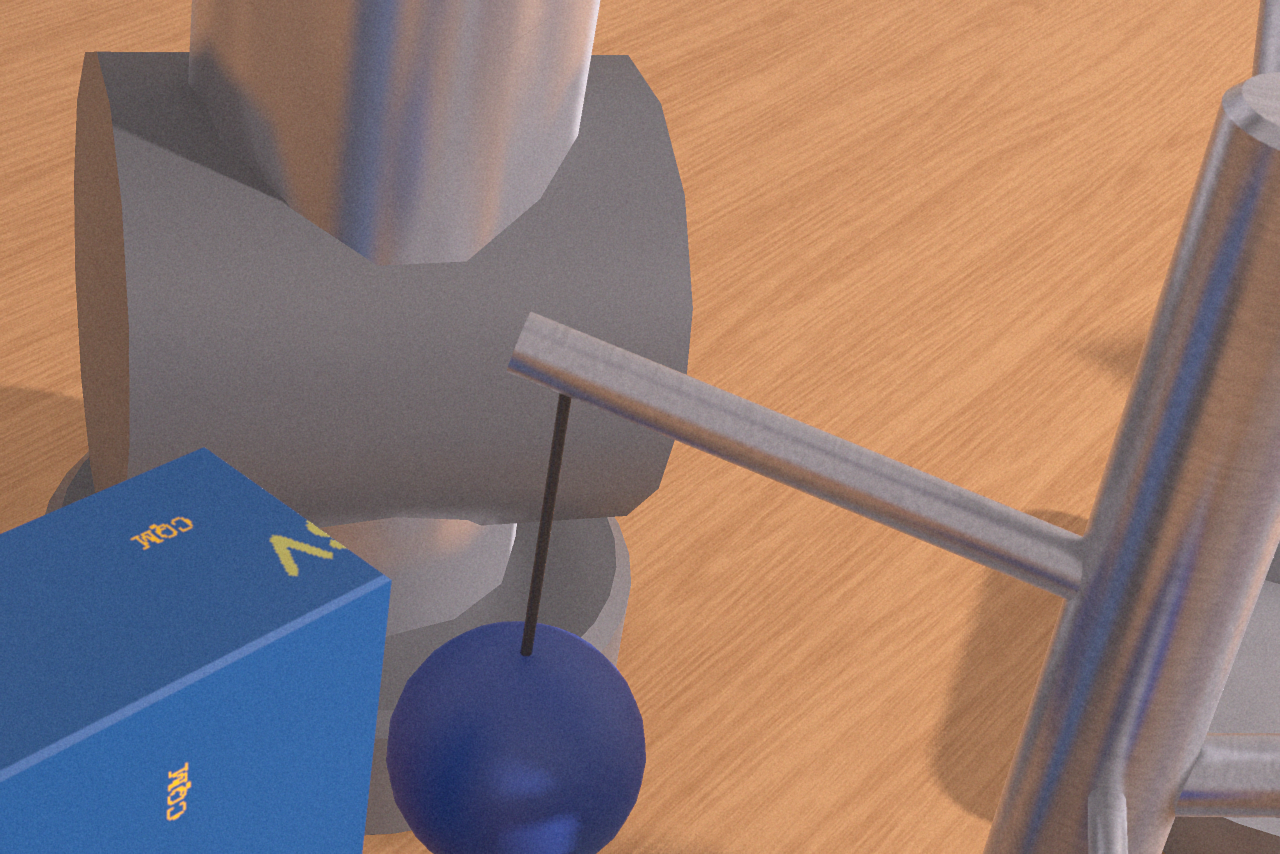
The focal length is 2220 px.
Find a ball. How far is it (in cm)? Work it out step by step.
Location: (516, 745)
Edges: (388, 737), (644, 737)
Size in pixels = 644 - 388 = 256 px
Physical size ~ 4.1 cm
Depth = focal length * physical size / size in pixels = 2220 * 4.1 / 256 = 35.6 cm
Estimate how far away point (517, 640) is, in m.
0.357
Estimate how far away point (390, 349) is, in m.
0.422
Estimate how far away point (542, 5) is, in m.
0.402
